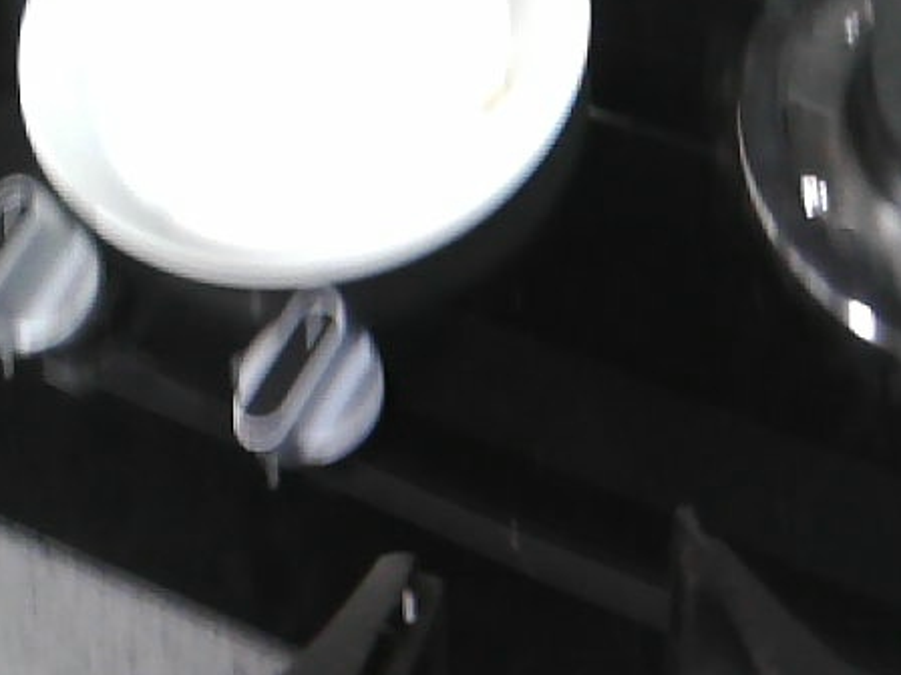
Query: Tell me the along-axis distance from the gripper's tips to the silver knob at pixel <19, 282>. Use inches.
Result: 6.9 inches
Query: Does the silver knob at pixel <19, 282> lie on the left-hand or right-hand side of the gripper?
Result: Left
